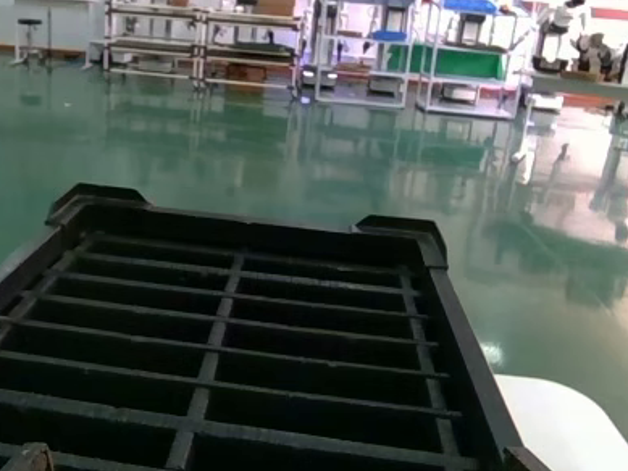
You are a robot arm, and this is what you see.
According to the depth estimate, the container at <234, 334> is 44 cm from the camera.
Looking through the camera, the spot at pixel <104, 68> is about 632 cm away.
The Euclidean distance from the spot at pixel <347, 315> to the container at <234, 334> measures 9 cm.
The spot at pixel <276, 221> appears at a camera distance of 57 cm.
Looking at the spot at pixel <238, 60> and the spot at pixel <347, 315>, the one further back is the spot at pixel <238, 60>.
